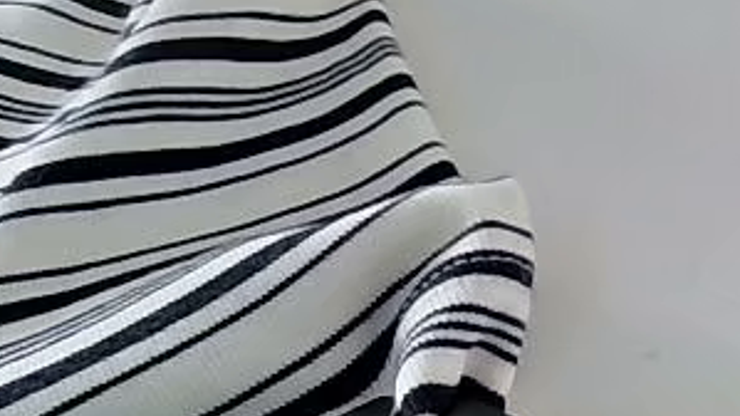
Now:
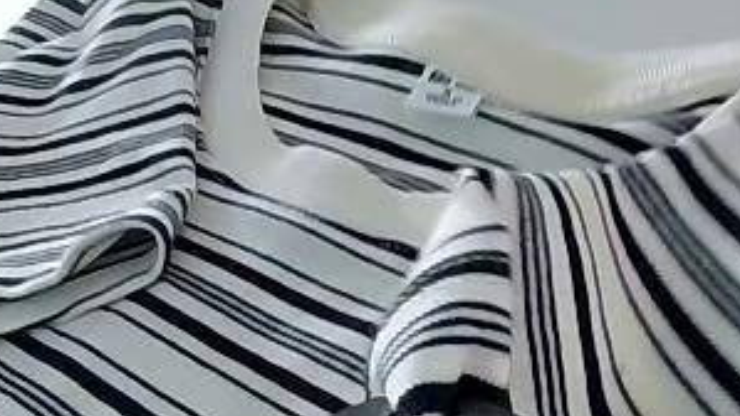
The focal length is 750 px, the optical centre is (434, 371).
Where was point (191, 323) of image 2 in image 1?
out of view
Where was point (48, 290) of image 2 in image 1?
out of view
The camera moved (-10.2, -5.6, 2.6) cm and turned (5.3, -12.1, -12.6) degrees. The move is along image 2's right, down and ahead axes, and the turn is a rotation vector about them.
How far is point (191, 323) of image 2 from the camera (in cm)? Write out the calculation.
In image 1: out of view, so can't triangulate
Depth ≈ 16.3 cm
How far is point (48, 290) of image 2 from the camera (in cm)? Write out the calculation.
In image 1: out of view, so can't triangulate
Depth ≈ 17.0 cm
